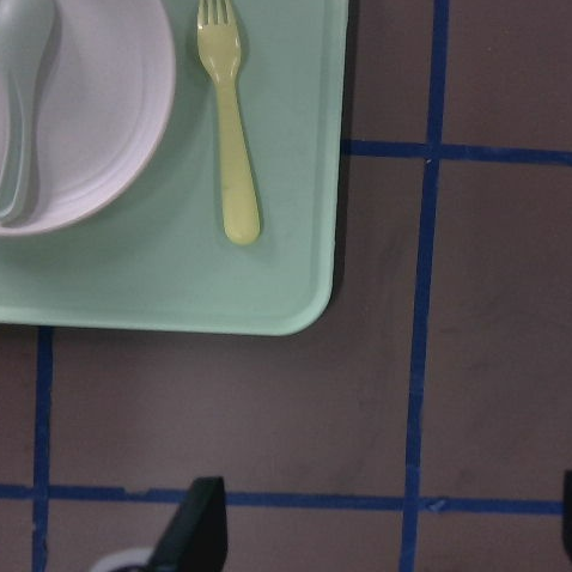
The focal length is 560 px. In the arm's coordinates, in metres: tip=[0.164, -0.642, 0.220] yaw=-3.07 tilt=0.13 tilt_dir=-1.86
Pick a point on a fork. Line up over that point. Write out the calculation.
Fork: at (229, 129)
Going straight down, the gripper lands at: (356, 377)
Gap right in the image ≈ -0.078 m
Gap up in the image ≈ 0.161 m
Image right, in the arm's axes = (cos(yaw), sin(yaw)) = (cos(-3.07), sin(-3.07)) = (-0.997, -0.072)
Image up, in the arm's axes = (-sin(yaw), cos(yaw)) = (0.072, -0.997)
Move = gap right · image right + gap up · image up = -0.078 · (-0.997, -0.072) + 0.161 · (0.072, -0.997) = (0.089, -0.155) m
New position = tip + move = (0.164, -0.642) + (0.089, -0.155) = (0.253, -0.797) m
Length of the move = √(0.089² + (-0.155)²) = 0.179 m
Already lined up (within 0.02 m)? 0.179 ≥ 0.02, so no
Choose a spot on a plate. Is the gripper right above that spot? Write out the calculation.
Plate: at (96, 117)
Going straight down, the gripper lands at: (356, 377)
Gap right in the image ≈ -0.161 m
Gap up in the image ≈ 0.169 m
Image right, in the arm's axes = (cos(yaw), sin(yaw)) = (cos(-3.07), sin(-3.07)) = (-0.997, -0.072)
Image up, in the arm's axes = (-sin(yaw), cos(yaw)) = (0.072, -0.997)
Move = gap right · image right + gap up · image up = -0.161 · (-0.997, -0.072) + 0.169 · (0.072, -0.997) = (0.173, -0.157) m
New position = tip + move = (0.164, -0.642) + (0.173, -0.157) = (0.337, -0.799) m
Length of the move = √(0.173² + (-0.157)²) = 0.234 m
Lined up (within 0.02 m)? 0.234 ≥ 0.02, so no
